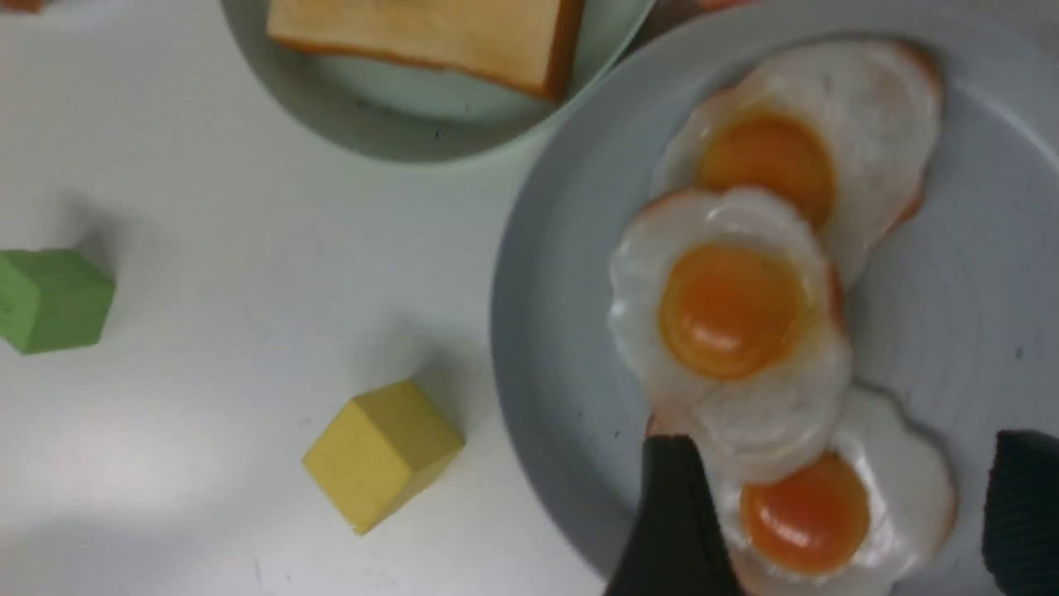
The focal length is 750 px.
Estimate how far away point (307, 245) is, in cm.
30.8
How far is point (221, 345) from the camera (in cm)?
33.2
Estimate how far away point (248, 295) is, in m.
0.32
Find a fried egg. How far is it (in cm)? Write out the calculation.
Location: (727, 314)
Edges: (663, 198), (811, 460)
Span in the image = sqrt((811 - 663)^2 + (460 - 198)^2) = 301 px
Physical span: about 8.9 cm
Depth = focal length * physical span / span in the image = 750 * 8.9 / 301 = 22.2 cm
